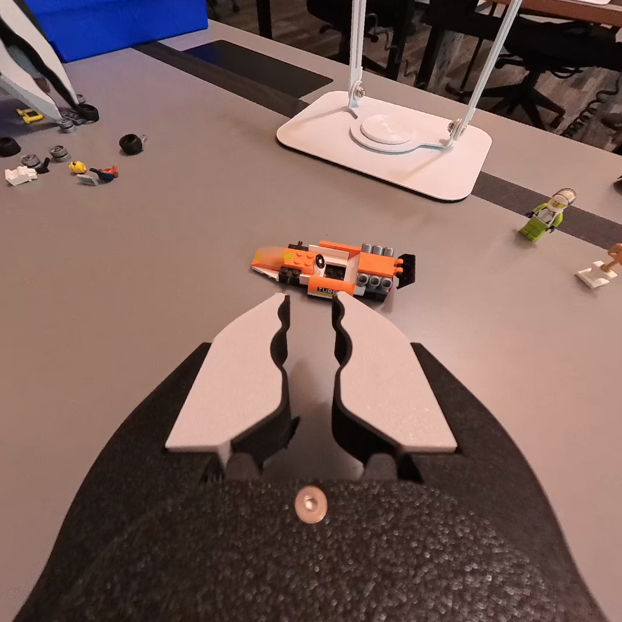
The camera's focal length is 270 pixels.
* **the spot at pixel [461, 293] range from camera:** 210 millimetres
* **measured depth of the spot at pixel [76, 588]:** 41 millimetres
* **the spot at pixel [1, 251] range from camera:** 216 millimetres
